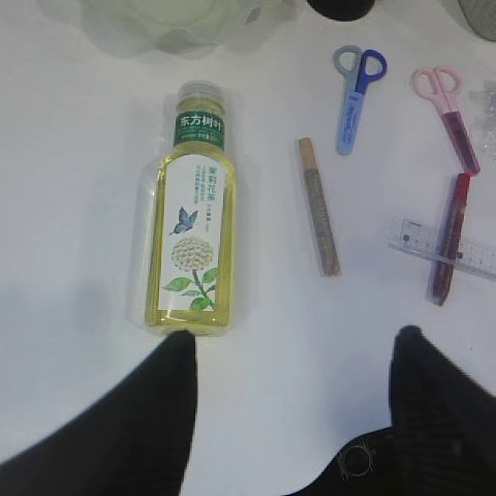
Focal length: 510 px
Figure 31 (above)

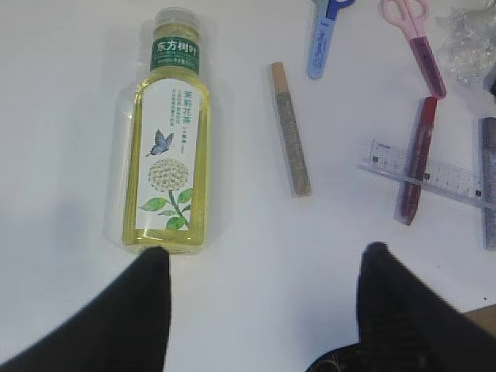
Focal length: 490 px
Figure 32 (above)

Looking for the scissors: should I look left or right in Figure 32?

right

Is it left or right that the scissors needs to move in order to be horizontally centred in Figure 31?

left

